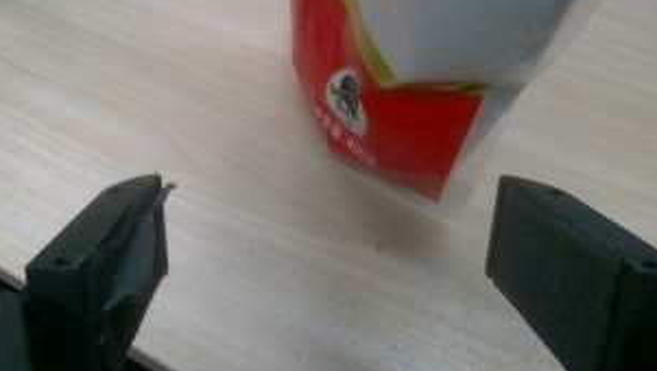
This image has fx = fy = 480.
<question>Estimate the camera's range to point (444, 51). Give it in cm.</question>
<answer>approx. 11.3 centimeters</answer>
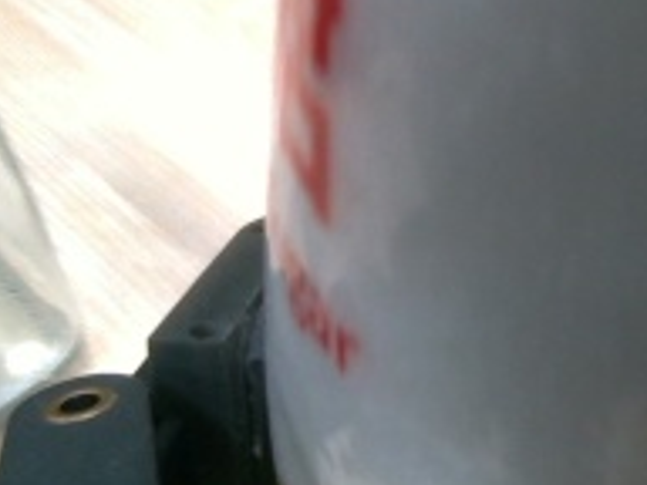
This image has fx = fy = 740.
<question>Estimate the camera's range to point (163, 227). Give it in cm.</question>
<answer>approx. 20.3 centimeters</answer>
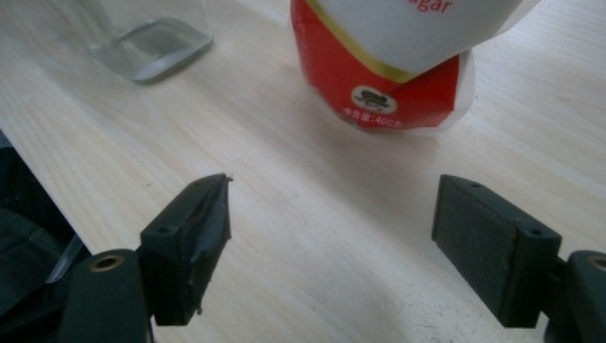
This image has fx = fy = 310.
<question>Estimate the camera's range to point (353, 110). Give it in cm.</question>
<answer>approx. 16.4 centimeters</answer>
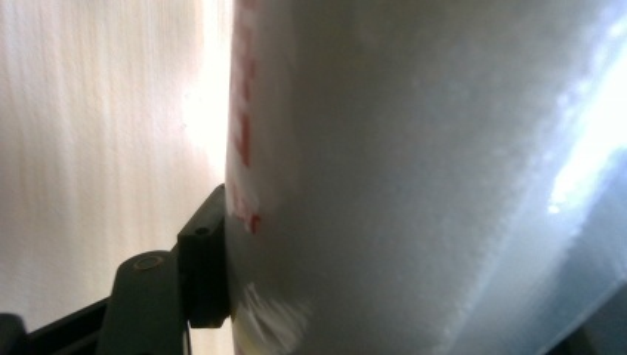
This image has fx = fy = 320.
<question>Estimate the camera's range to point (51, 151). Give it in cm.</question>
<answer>approx. 13.1 centimeters</answer>
